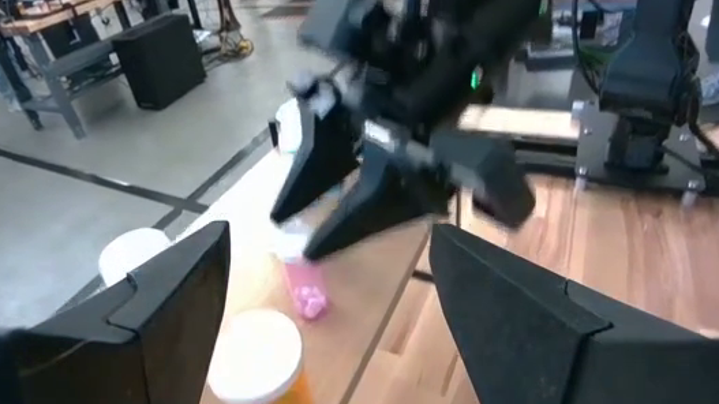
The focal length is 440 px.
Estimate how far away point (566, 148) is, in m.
0.61
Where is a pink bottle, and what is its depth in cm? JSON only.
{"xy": [306, 287], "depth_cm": 28.0}
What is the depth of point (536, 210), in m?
0.55
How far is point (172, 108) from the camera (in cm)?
337.5
